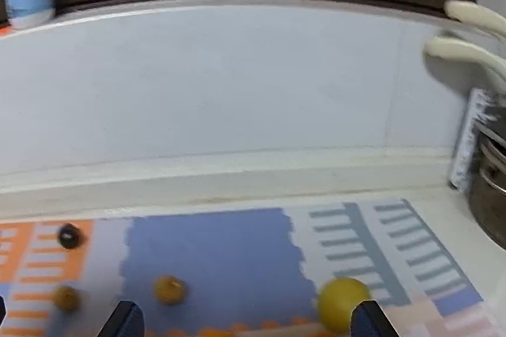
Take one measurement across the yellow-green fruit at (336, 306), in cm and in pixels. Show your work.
Real span ≈ 4.7 cm
Edges: (323, 325), (356, 279)
Apparent span = √((356 - 323)² + (325 - 279)²) = 57 px
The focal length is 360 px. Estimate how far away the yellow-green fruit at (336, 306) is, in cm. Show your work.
Distance = focal length × real span / apparent span = 360 × 4.7 / 57 = 29.7 cm
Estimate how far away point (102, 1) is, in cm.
37.5
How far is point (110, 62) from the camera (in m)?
0.363
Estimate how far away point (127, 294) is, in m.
0.335
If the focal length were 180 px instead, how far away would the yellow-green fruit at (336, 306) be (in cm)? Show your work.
Distance = focal length × real span / apparent span = 180 × 4.7 / 57 = 14.8 cm
